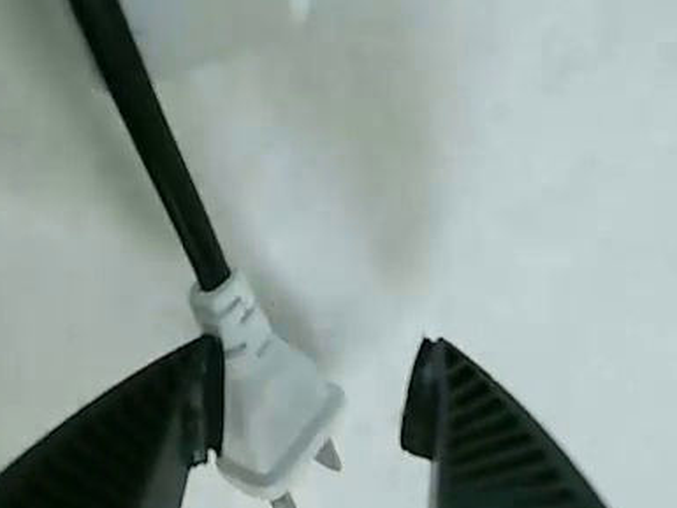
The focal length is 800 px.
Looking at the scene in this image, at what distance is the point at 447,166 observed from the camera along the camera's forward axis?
0.401 feet

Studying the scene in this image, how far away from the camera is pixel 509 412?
0.111 m

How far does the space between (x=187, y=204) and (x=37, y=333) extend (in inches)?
1.77

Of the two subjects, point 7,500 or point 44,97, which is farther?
point 44,97

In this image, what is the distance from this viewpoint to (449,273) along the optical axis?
13.1 cm

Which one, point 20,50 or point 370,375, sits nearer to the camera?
point 20,50

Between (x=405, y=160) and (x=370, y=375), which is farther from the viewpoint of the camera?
(x=370, y=375)

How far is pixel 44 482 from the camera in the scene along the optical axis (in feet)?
0.310

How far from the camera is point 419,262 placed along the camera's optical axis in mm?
131

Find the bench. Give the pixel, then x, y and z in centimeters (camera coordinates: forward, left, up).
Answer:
(612,108), at (11.8, -3.8, 2.1)

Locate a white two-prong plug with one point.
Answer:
(271, 419)

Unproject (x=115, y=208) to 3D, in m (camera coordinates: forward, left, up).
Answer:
(0.126, 0.036, 0.007)

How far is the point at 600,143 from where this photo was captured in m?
0.121

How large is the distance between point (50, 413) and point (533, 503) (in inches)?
3.65

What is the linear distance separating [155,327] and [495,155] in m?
0.063

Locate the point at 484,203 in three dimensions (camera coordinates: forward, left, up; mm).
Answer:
(125, -22, 8)

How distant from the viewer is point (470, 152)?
121 mm

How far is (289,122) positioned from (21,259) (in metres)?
0.052

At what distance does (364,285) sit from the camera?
13.3cm
